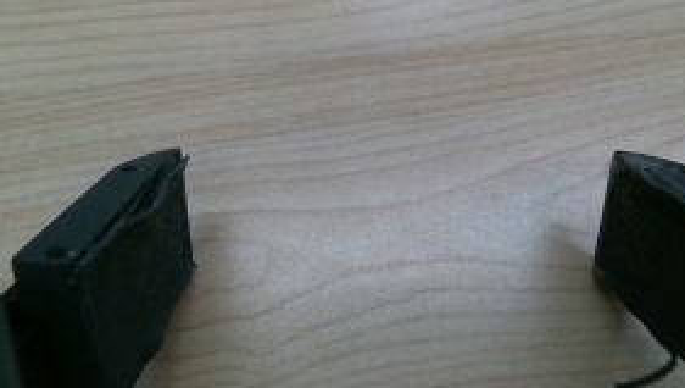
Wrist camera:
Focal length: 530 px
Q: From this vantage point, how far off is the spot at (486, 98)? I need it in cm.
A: 14.8 cm
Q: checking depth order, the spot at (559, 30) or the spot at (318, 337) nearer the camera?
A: the spot at (318, 337)
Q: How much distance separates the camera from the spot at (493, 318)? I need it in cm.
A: 12.5 cm
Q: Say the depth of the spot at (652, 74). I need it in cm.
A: 15.0 cm
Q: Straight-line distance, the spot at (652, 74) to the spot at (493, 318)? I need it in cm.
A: 8.7 cm
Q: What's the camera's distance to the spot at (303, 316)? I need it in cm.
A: 12.6 cm
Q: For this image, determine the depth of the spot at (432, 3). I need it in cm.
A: 16.1 cm
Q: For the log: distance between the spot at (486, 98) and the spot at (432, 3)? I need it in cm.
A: 3.7 cm
